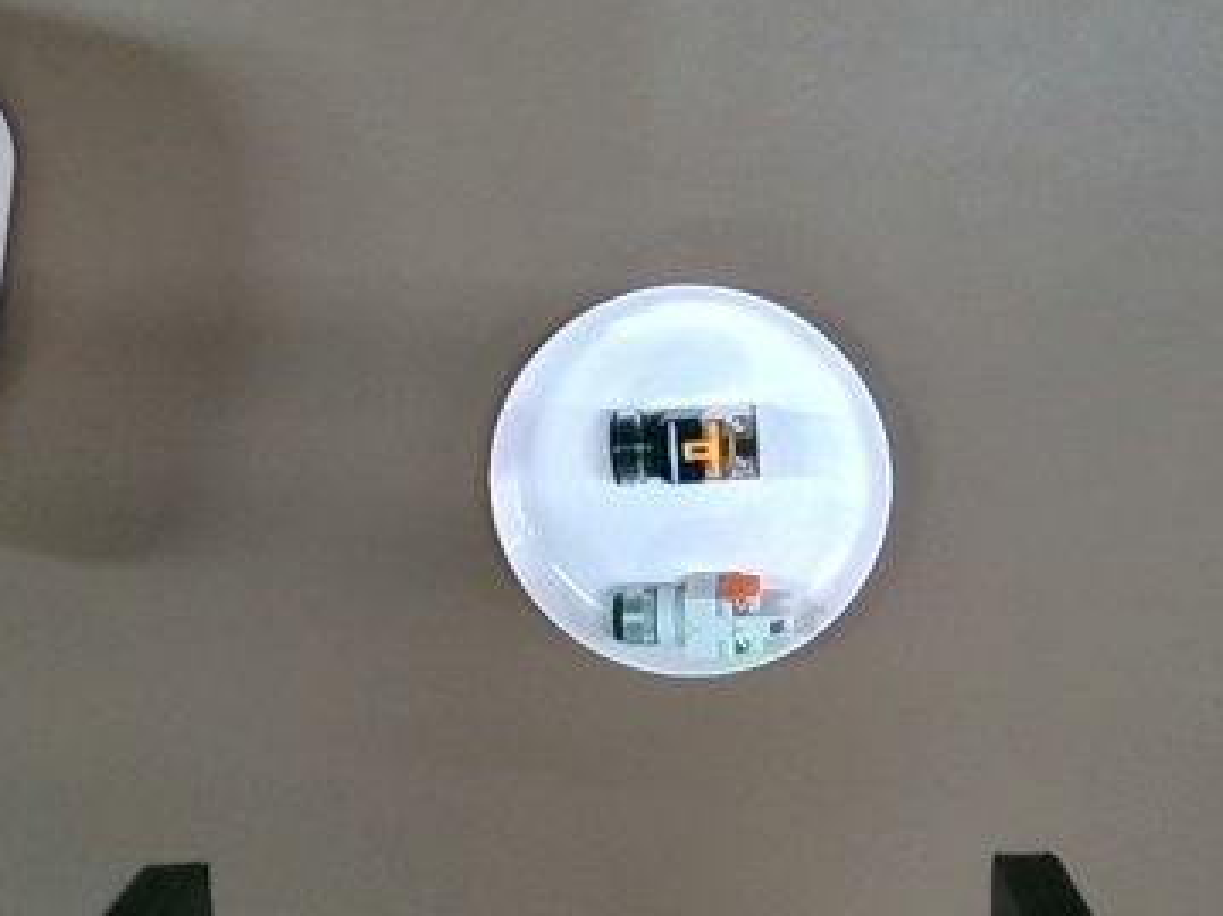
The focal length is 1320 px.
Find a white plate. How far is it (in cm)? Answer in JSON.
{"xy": [676, 345], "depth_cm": 60.6}
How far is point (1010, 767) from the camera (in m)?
0.64
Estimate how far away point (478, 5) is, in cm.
59.2
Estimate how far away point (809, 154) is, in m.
0.59
